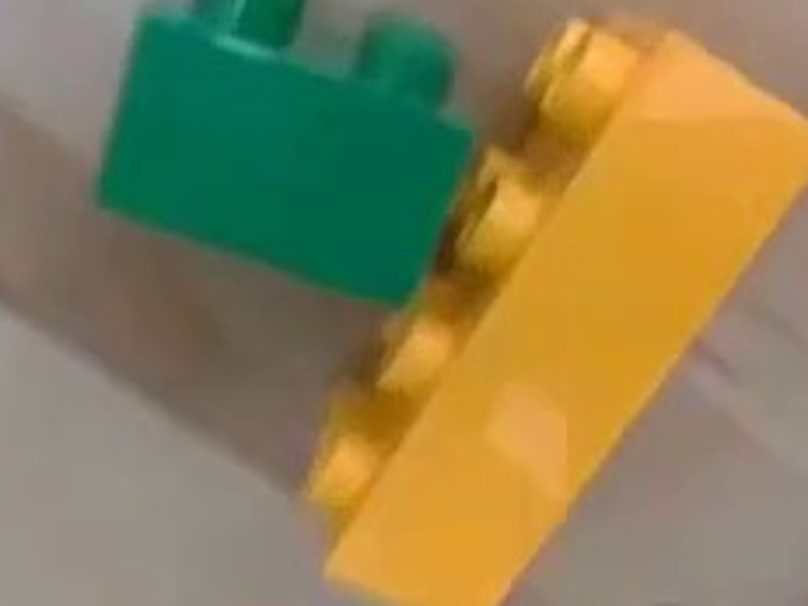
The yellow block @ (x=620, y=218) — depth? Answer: That's 11.2cm.
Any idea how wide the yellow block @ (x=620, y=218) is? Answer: Around 2.5cm, I'd say.
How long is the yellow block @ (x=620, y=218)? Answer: I'd put the yellow block @ (x=620, y=218) at 6.7cm.
